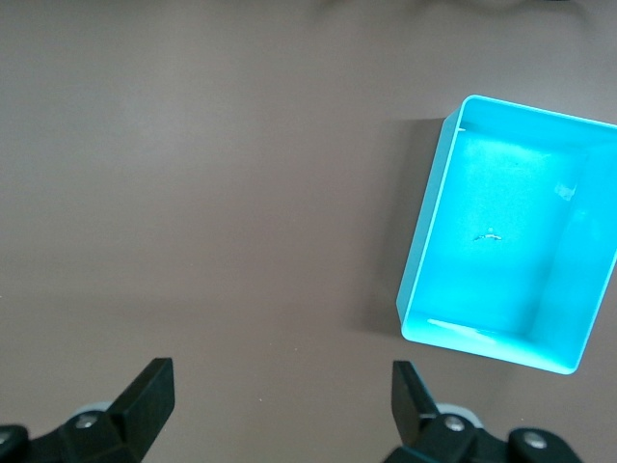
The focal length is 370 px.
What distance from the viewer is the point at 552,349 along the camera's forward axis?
1.753ft

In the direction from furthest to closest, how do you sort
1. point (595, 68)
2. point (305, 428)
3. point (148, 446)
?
point (305, 428) → point (595, 68) → point (148, 446)

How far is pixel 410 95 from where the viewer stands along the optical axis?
1.780 feet

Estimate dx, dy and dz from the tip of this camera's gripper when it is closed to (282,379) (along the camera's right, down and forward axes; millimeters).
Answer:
(-36, 186, 460)

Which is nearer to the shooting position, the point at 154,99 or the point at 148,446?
the point at 148,446

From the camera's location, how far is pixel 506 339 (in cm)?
57.3

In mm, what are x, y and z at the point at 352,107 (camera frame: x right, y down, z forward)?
(61, -185, 548)

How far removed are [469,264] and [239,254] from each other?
14.15 inches

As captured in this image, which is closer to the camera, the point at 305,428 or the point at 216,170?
the point at 216,170

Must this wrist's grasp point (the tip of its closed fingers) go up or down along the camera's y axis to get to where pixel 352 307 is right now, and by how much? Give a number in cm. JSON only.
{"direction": "down", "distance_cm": 5.9}

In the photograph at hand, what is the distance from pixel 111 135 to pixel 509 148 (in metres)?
0.60

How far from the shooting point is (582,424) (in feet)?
2.01

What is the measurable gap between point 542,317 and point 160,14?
2.402 ft

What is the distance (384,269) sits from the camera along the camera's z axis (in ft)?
1.92

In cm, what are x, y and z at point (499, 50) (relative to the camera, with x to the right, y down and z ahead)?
(27.0, -26.0, 52.8)

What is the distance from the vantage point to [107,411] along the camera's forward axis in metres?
0.11

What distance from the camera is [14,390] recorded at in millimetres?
647

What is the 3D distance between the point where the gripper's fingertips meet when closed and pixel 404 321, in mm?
367

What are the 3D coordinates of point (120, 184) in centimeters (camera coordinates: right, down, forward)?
(-29.9, -7.6, 58.1)

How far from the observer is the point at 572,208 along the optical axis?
0.56 meters

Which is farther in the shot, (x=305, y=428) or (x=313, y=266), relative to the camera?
(x=305, y=428)

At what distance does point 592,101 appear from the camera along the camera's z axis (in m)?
0.53

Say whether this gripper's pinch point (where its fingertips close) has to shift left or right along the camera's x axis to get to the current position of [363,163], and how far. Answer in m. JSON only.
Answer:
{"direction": "right", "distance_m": 0.091}

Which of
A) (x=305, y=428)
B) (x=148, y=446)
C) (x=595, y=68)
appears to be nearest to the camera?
(x=148, y=446)

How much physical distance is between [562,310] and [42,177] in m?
0.81

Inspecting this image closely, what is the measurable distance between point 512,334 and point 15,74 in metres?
0.87

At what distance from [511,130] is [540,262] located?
0.21m
